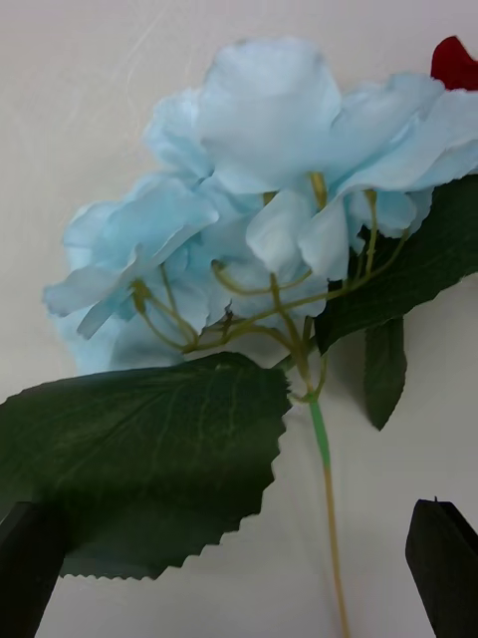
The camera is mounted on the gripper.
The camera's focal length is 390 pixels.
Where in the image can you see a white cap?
No white cap in this image

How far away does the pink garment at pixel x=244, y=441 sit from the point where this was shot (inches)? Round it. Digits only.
No pink garment visible

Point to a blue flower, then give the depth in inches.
x=270, y=180, 4 inches

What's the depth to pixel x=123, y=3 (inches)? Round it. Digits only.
7

